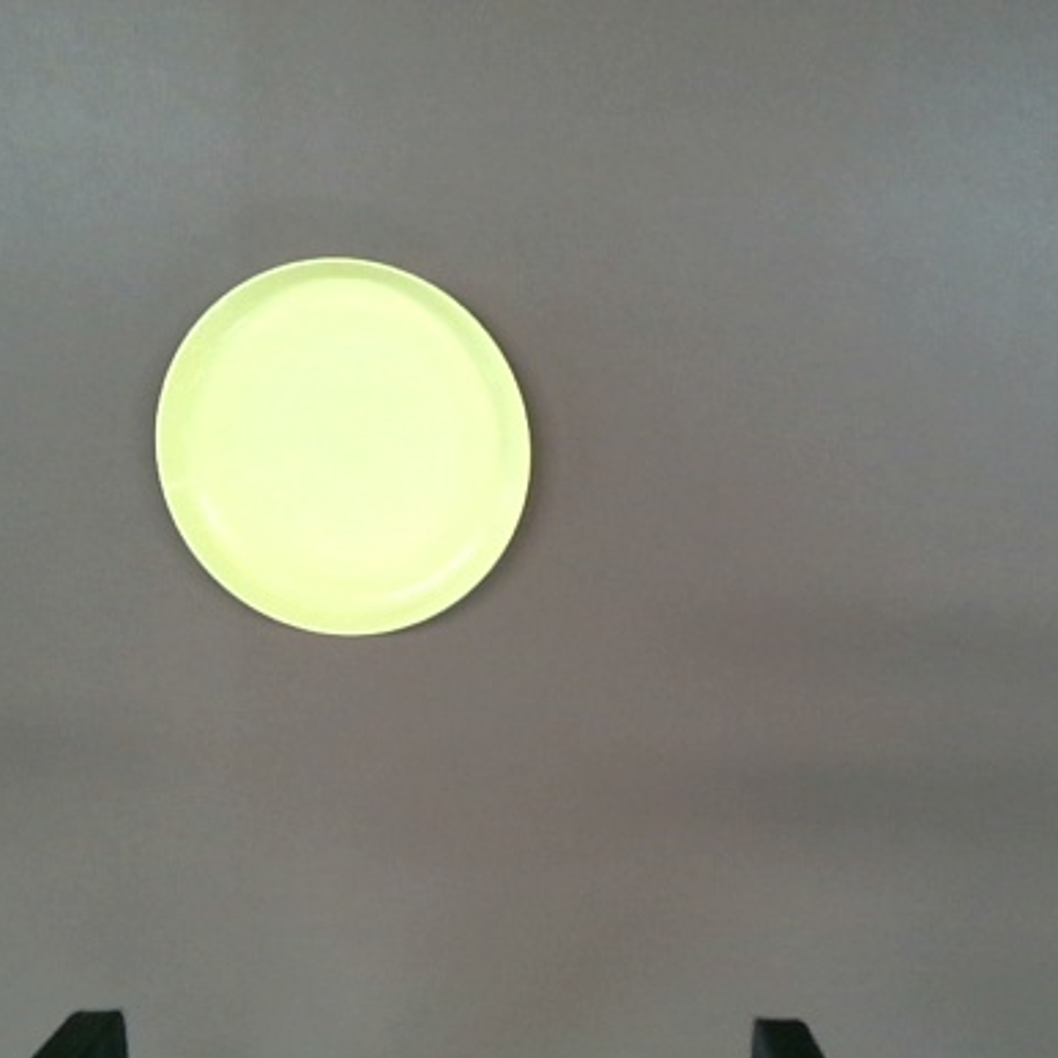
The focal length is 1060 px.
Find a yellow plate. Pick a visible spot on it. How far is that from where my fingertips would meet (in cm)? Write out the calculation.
Where the fingertips would meet: at (451, 1045), depth ≈ 16.4 cm
Yellow plate: at (340, 416), depth ≈ 53.1 cm
Ahead = object depth − fingertip depth = 53.1 − 16.4 = 36.7 cm
Right of the fingertips ≈ -8.0 cm
Down from the fingertips ≈ -18.2 cm
Total distance = √(ahead² + right² + down²) = √(36.7² + (-8.0)² + (-18.2)²) = 41.7 cm
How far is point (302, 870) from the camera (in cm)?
61.2
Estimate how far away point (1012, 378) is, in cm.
53.3
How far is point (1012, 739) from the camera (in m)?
0.592
